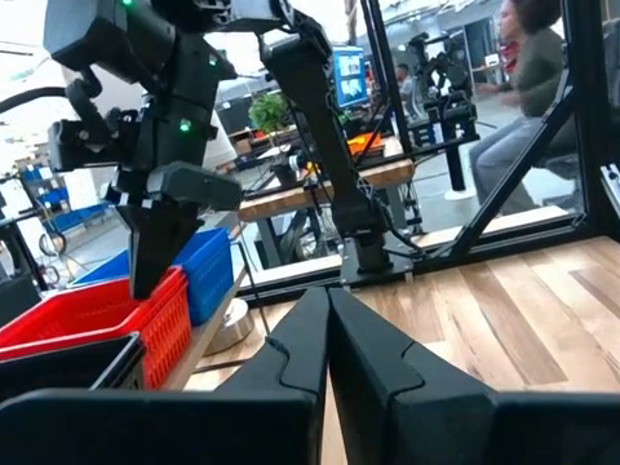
what depth is the spot at 189,113 at
Report lengths in m. Digits only.
0.308
what depth is the spot at 557,248 at
Report lengths in m. Digits only.
0.682
what depth is the spot at 186,222 at
Report lengths in m. Digits only.
0.340
what depth is the spot at 279,313 at
Report lengths in m. Digits only.
0.745
what depth is the spot at 463,354 at
Report lengths in m. Digits only.
0.500
what depth is the spot at 115,357 at
Report lengths in m. Digits only.
0.280
camera to the spot at 158,353 distance pls
Report lengths in m. Digits only.
0.313
How far is the spot at 189,113 to the spot at 463,354 (m)? Digits only.
0.407
